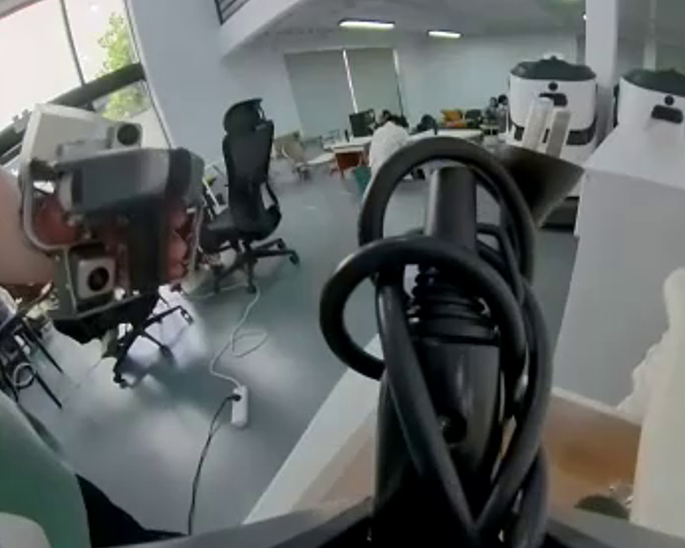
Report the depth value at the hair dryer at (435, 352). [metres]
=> Somewhere near 0.079 metres.
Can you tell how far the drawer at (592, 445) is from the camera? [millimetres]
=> 177 millimetres from the camera.
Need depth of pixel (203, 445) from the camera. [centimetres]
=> Approximately 118.5 centimetres.
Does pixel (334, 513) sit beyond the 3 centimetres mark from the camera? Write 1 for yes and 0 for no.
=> 1
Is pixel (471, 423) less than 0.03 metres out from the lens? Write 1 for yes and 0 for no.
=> 0
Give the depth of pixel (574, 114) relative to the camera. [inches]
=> Roughly 55.7 inches.
